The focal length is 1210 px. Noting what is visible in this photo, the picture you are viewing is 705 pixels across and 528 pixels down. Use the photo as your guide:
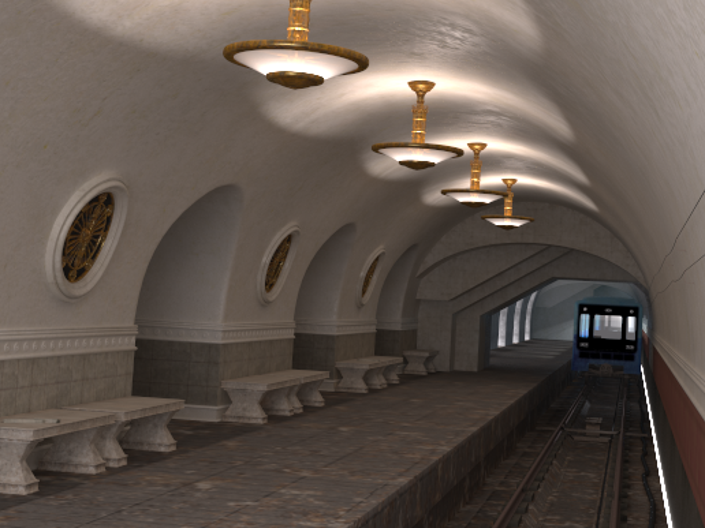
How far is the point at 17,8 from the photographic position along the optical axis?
26.3ft

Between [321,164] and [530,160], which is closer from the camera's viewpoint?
[321,164]

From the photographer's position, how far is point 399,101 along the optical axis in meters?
14.2

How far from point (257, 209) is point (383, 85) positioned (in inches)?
113

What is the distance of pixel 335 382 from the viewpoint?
21.4 m

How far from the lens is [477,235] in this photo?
89.7ft

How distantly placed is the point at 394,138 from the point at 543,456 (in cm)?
697

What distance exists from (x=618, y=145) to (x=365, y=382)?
13.0m

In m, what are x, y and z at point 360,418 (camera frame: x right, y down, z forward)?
(0.11, 2.10, 16.70)

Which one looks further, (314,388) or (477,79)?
(314,388)

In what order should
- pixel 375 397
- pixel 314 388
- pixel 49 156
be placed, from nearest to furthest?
pixel 49 156
pixel 314 388
pixel 375 397

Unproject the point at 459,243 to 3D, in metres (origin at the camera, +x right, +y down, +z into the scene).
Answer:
(2.44, -0.47, 27.43)

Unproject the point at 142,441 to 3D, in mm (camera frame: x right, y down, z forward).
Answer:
(-2090, 1774, 12412)

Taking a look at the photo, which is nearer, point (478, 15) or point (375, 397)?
point (478, 15)

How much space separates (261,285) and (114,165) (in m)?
5.76

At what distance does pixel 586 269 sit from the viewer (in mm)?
29182

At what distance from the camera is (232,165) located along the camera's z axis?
13494mm

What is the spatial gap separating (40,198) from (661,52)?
6.60 metres

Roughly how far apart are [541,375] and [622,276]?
310 cm

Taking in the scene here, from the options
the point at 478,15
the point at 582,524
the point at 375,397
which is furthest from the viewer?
the point at 375,397

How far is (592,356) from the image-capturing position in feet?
125

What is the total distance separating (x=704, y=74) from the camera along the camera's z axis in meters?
4.02

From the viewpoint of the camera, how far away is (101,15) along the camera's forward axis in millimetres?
8745
